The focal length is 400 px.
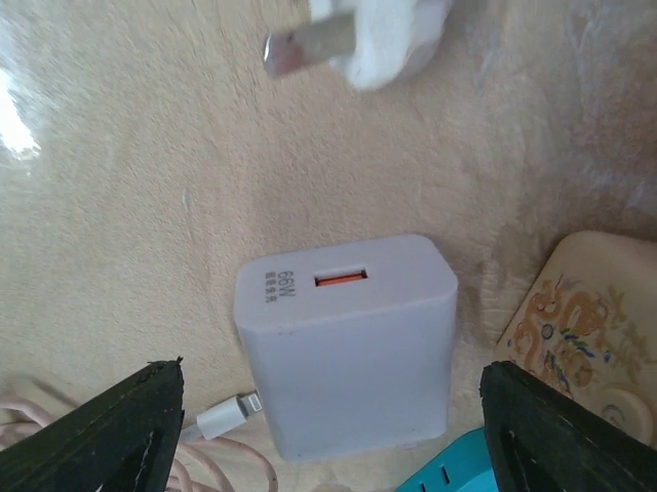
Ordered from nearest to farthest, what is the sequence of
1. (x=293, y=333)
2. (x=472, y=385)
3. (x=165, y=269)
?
1. (x=293, y=333)
2. (x=165, y=269)
3. (x=472, y=385)

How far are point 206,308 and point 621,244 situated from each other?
11.2 centimetres

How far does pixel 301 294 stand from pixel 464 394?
0.299 feet

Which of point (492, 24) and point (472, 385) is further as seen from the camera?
point (472, 385)

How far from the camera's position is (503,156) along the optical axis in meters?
0.100

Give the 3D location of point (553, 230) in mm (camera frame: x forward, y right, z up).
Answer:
(114, 64, 4)

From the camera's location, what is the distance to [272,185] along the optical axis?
97 mm

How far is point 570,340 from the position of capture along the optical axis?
0.103 meters

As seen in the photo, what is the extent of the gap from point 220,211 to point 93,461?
0.185ft

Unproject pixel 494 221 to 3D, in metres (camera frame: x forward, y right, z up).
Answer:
(0.110, 0.046, 0.006)

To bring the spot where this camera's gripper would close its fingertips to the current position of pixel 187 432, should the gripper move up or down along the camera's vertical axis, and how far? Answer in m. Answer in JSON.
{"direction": "down", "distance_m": 0.032}

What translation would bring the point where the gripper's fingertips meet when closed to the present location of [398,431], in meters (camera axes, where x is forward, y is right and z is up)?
(0.010, 0.018, -0.016)

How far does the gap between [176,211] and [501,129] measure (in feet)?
0.267

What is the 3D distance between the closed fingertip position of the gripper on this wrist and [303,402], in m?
0.008

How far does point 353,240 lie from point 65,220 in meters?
0.071

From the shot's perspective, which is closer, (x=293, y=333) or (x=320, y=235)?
(x=293, y=333)

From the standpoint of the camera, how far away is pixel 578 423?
6.7 cm

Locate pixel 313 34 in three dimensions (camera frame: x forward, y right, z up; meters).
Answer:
(0.081, -0.003, 0.042)

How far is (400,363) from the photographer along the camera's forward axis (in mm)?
93

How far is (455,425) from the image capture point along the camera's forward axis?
157 mm

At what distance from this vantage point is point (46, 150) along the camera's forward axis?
0.283ft

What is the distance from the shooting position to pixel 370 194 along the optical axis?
101 millimetres

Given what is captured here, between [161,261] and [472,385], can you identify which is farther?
[472,385]

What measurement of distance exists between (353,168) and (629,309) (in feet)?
0.230

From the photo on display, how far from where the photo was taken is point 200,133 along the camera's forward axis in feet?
0.291

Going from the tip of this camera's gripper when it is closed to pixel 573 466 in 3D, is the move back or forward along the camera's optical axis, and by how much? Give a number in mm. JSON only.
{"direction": "back", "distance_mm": 27}

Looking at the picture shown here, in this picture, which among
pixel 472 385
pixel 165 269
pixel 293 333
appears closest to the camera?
pixel 293 333
